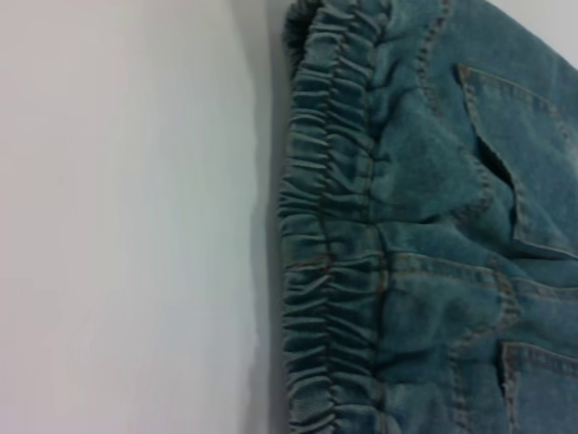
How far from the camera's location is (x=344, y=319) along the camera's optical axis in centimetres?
22.2

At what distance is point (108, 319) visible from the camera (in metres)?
0.178

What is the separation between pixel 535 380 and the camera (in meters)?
0.297

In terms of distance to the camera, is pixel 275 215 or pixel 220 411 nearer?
pixel 220 411

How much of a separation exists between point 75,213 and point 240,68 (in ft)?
0.315

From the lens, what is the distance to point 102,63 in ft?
0.648

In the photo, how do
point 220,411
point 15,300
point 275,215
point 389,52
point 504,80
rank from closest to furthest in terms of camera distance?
point 15,300
point 220,411
point 275,215
point 389,52
point 504,80

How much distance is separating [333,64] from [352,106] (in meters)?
0.020

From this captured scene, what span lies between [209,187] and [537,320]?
0.189 m

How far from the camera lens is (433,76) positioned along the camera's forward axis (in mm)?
302

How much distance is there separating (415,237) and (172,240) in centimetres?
10.9

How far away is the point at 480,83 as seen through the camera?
0.333 metres

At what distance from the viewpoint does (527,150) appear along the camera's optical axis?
35.3 cm

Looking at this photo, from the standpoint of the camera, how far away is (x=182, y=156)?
0.208 metres

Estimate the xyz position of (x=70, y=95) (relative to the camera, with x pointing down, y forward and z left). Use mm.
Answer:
(-42, 188, 72)

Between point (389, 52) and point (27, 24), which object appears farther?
point (389, 52)

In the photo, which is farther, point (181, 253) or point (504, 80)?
point (504, 80)

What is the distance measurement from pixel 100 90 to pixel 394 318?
145 mm

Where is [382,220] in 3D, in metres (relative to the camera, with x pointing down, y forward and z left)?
(0.000, 0.242, -0.044)

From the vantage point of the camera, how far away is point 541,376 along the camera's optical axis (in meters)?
0.301

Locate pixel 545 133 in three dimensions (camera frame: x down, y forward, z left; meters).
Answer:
(-0.058, 0.373, -0.176)

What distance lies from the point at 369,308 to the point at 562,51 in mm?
316

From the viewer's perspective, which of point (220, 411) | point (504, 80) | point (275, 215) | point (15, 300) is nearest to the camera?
point (15, 300)
